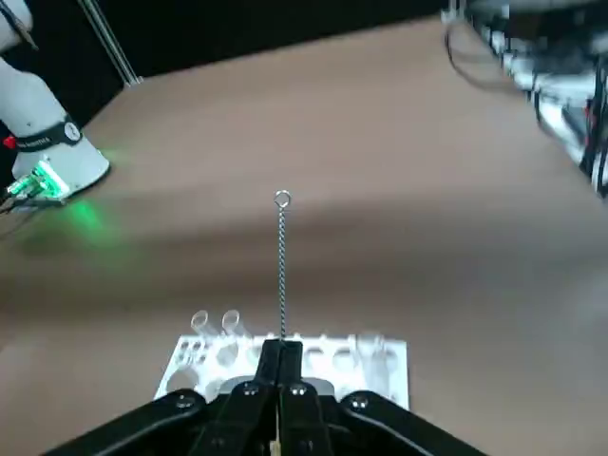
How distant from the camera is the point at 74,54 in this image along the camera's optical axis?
111.9 cm

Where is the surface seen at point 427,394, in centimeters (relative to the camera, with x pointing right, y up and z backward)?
(12.3, -16.7, -36.9)

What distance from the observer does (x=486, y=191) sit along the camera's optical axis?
0.556 meters

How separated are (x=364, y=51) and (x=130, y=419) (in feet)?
3.807

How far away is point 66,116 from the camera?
773 mm

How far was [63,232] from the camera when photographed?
729 millimetres

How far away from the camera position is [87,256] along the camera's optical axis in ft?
2.141

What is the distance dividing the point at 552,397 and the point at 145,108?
1194 millimetres

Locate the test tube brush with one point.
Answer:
(283, 266)

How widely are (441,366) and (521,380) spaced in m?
0.074

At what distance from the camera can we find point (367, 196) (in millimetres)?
609

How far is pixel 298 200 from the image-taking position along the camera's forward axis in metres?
0.639

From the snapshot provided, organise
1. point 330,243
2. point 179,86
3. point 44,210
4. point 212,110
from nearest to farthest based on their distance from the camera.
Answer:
point 330,243
point 44,210
point 212,110
point 179,86

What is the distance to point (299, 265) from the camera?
53.1 centimetres

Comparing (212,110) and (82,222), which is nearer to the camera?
(82,222)

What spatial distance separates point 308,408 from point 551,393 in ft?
1.167

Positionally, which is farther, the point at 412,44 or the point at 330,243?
the point at 412,44

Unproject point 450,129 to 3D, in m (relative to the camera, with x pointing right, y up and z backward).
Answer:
(0.276, 0.189, -0.694)
